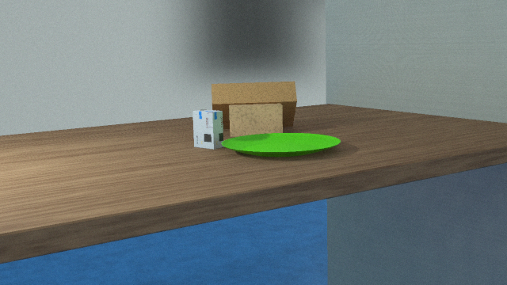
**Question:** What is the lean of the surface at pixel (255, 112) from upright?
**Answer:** 0 degrees

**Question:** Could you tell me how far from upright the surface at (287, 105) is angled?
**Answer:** 50 degrees

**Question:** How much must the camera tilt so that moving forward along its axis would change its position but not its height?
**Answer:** 9 degrees

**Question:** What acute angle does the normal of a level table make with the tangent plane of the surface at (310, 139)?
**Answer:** 71 degrees

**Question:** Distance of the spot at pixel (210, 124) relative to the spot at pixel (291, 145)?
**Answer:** 5 in

